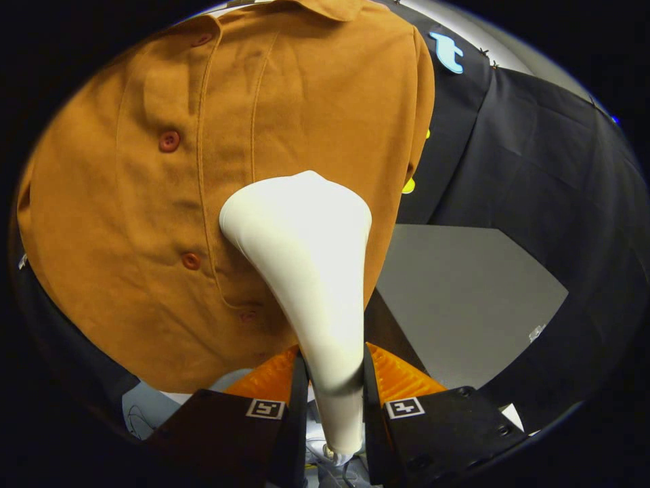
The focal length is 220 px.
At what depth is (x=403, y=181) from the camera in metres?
0.175

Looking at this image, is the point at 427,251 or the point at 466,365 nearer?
the point at 466,365

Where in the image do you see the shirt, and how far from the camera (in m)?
(223, 169), 0.127 m

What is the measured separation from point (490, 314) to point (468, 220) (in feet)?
2.844

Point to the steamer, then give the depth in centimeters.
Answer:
(311, 271), 11.1 centimeters

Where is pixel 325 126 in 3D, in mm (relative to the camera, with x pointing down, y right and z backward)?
(-94, -1, -134)

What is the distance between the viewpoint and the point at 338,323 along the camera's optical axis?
0.355 feet

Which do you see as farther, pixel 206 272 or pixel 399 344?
pixel 399 344

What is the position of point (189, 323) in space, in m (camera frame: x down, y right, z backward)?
(0.081, -0.124, -0.162)

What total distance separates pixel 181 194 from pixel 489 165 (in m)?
1.098

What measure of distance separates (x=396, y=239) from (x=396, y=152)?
0.668ft

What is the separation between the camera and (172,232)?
132mm

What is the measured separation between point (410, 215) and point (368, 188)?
2.698 ft

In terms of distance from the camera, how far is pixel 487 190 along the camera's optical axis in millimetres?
783

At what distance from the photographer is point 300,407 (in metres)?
0.065

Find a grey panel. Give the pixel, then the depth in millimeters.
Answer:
(466,298), 235 millimeters

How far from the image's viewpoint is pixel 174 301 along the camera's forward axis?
0.494 feet

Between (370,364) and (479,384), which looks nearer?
(370,364)

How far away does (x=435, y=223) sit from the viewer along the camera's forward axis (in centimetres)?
102.9

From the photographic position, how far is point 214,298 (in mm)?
163
